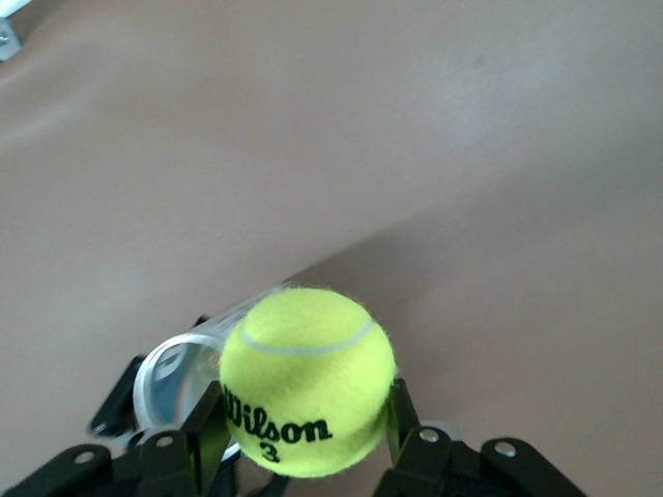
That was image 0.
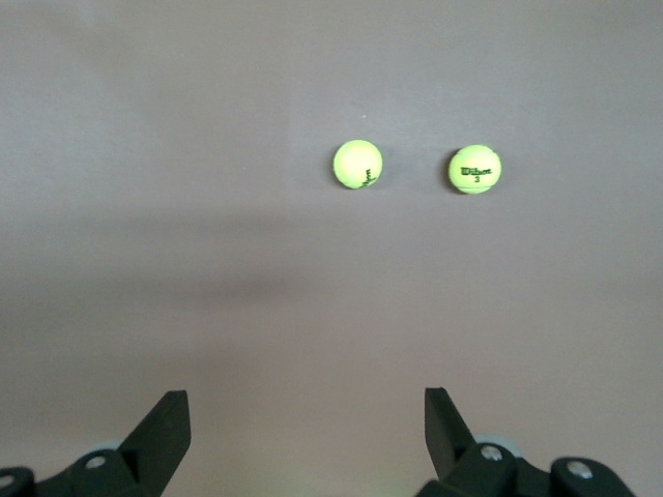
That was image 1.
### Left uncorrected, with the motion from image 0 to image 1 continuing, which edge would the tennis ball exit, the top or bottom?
top

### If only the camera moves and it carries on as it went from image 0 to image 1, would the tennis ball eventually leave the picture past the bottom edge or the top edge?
the top edge

